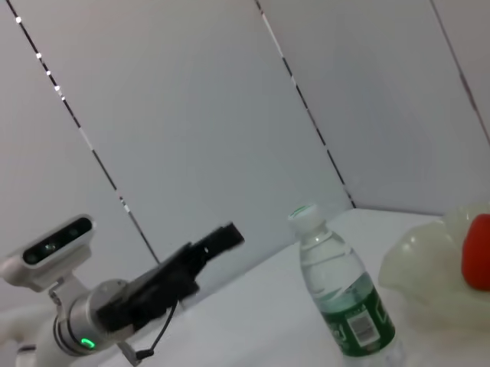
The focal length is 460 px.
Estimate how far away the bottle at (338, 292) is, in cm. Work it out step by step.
True span ~ 5.8 cm
Endpoints: (316, 303), (370, 277)
Apparent span = sqrt((370 - 316)**2 + (303 - 277)**2) = 60 px
Distance from the camera = focal length * true span / apparent span = 460 * 5.8 / 60 = 44.5 cm
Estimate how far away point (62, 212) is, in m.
0.79
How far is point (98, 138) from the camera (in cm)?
79.9
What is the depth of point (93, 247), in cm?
80.7
